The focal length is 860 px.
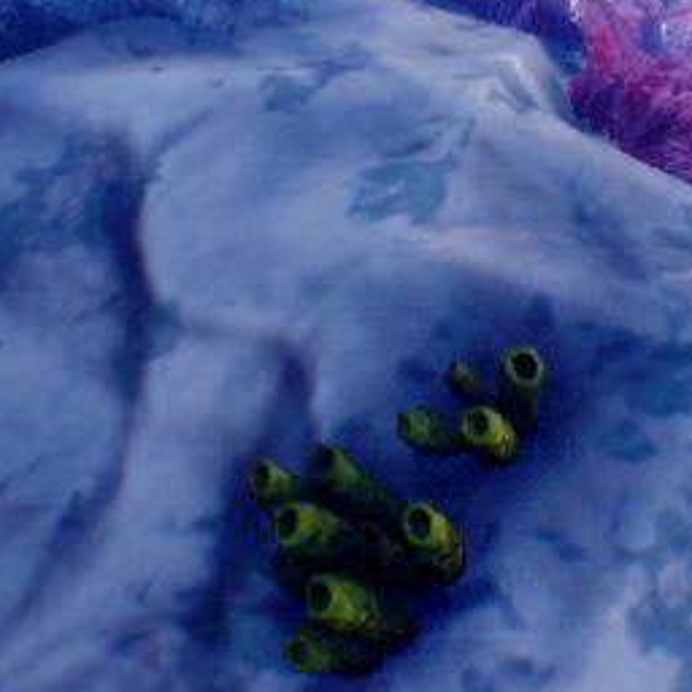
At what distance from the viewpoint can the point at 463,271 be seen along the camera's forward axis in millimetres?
3244

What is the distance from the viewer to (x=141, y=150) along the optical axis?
13.6 feet

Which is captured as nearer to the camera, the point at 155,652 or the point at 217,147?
the point at 155,652

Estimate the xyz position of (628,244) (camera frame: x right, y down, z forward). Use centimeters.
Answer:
(112, -39, 327)

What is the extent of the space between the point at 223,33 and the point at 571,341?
2858 mm

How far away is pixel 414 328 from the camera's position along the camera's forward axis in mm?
3256

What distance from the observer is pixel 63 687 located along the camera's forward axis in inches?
133

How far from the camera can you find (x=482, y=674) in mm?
2842

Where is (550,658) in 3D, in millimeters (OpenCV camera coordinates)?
(647, 942, 2782)

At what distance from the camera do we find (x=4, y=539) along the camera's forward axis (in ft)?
12.0

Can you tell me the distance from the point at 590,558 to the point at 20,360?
240 centimetres

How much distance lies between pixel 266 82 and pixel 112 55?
1.19 m

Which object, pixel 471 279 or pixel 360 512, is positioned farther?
pixel 471 279

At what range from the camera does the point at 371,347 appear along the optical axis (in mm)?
3289

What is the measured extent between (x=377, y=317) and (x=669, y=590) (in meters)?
1.38

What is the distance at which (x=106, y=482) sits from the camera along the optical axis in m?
3.54

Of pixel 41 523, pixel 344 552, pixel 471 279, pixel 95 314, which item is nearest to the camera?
pixel 344 552

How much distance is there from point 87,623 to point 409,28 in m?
3.07

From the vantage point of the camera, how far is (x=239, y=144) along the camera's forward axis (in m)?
3.92

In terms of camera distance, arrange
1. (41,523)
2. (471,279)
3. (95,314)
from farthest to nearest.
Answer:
(95,314), (41,523), (471,279)

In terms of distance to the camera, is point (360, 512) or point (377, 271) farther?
point (377, 271)

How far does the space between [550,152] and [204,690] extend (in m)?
2.29

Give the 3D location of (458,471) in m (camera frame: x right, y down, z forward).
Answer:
(0.41, 0.42, 3.12)
